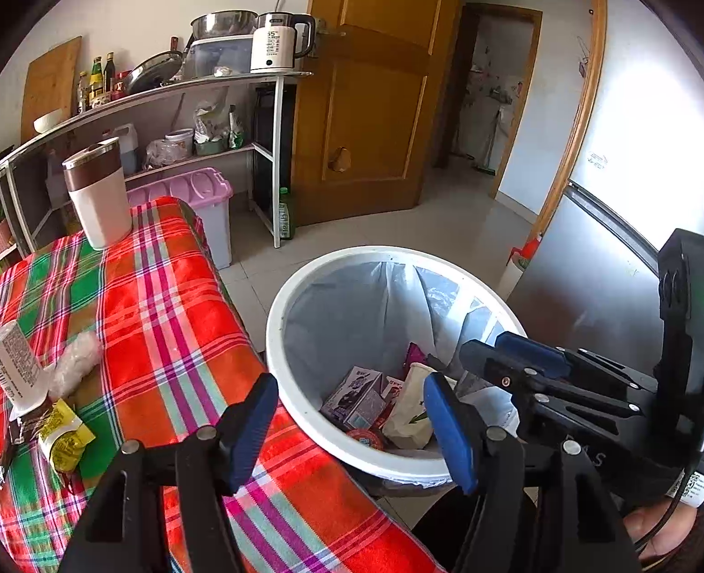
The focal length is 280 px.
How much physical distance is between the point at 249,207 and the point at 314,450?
142.5cm

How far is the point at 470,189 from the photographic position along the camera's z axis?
2.295 meters

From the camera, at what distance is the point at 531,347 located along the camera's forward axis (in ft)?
0.508

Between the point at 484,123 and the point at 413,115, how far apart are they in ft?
7.344

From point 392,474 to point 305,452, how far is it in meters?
0.054

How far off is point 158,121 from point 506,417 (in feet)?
4.730

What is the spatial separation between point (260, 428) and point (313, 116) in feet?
3.882

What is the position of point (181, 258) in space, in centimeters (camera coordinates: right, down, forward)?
(-18.5, -3.3, 26.3)

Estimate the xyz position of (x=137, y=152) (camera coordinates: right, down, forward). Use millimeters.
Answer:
(-870, -569, 795)

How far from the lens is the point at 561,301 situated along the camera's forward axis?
22.08 inches

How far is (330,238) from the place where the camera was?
1278 mm

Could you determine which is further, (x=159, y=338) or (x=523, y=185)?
(x=523, y=185)

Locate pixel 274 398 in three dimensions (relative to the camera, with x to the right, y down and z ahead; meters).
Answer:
(-0.032, 0.045, 0.104)

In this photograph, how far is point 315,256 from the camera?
116.5 cm

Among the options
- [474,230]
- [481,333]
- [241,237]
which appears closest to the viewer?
[481,333]

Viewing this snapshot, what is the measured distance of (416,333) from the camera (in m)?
0.345

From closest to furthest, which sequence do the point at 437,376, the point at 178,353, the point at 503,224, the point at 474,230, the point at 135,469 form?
the point at 135,469, the point at 437,376, the point at 178,353, the point at 474,230, the point at 503,224

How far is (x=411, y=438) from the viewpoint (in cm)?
24.7

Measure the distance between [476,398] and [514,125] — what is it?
96.46 inches

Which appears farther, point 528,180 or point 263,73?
point 528,180

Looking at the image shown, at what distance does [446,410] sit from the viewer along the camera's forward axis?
87 millimetres

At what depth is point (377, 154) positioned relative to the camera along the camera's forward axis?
1.280 m

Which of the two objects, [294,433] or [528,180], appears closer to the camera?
[294,433]
